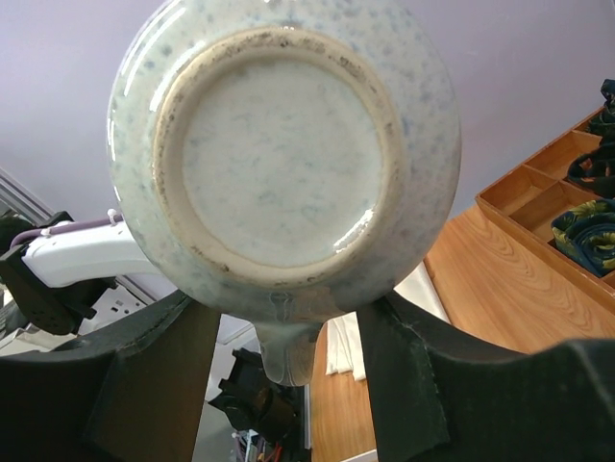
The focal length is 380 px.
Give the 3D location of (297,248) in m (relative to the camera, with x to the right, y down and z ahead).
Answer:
(-0.002, 0.004, 0.081)

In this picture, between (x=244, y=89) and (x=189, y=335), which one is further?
(x=189, y=335)

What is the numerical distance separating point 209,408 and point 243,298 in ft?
2.505

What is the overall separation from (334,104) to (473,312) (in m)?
0.511

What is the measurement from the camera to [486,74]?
24.26 inches

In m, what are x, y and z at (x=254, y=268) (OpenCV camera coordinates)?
(-0.011, 0.008, 0.080)

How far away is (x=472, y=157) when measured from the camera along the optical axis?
684 millimetres

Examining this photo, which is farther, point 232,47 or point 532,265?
point 532,265

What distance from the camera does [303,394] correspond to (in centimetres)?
59.9

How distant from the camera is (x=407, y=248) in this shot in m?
0.090

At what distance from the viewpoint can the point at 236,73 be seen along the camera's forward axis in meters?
0.072

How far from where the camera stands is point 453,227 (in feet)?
2.188

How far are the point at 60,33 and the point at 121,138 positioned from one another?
26.89 inches

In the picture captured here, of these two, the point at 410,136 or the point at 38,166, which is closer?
the point at 410,136

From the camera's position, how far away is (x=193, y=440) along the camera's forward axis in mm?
110

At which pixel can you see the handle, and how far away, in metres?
(288, 346), 0.114 metres

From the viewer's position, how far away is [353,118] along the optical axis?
0.075 meters

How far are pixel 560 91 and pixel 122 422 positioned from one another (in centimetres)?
77.9
